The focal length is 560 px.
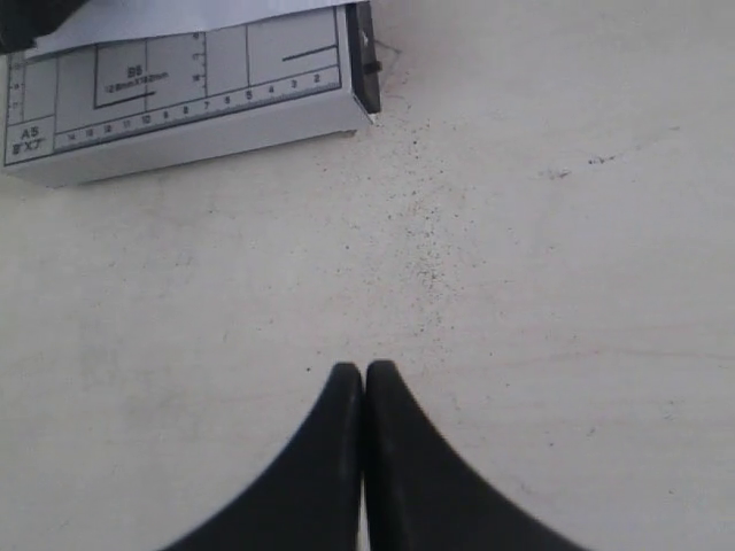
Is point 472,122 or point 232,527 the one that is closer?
point 232,527

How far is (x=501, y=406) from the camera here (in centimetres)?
21.3

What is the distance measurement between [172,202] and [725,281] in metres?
0.236

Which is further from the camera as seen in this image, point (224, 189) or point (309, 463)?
point (224, 189)

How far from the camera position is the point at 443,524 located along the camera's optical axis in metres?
0.064

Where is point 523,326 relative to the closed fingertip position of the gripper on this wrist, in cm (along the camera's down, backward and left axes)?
(-0.3, -9.6, -6.0)

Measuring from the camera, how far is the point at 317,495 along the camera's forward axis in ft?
0.231

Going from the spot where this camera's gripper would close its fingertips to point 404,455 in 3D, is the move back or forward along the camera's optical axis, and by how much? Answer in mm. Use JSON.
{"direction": "back", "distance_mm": 39}

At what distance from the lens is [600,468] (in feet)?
0.654

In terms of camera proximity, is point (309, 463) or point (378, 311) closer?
point (309, 463)

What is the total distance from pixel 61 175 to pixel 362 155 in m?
0.147

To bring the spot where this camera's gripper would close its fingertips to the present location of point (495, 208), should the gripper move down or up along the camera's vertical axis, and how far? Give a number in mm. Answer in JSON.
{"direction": "up", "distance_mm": 49}

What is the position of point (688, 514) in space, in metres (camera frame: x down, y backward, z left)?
(0.087, -0.188, -0.106)

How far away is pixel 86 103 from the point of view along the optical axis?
257mm

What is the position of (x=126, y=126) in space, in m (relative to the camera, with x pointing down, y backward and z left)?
(-0.054, -0.247, 0.103)

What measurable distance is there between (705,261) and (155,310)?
231 millimetres

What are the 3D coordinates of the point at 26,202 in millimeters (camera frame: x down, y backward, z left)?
(-26, -309, 183)

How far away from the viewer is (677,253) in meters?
0.204

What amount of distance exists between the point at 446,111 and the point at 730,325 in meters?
0.132

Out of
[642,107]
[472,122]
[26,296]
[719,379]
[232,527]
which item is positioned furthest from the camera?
[26,296]

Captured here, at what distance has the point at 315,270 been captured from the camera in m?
0.248

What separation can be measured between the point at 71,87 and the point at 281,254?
12.3 cm

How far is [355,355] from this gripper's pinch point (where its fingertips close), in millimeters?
115

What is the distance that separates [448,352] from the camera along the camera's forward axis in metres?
0.223

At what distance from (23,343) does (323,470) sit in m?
0.274

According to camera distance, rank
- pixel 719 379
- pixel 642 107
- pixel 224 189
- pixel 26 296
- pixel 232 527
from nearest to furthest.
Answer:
1. pixel 232 527
2. pixel 719 379
3. pixel 642 107
4. pixel 224 189
5. pixel 26 296

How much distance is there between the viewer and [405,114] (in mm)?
248
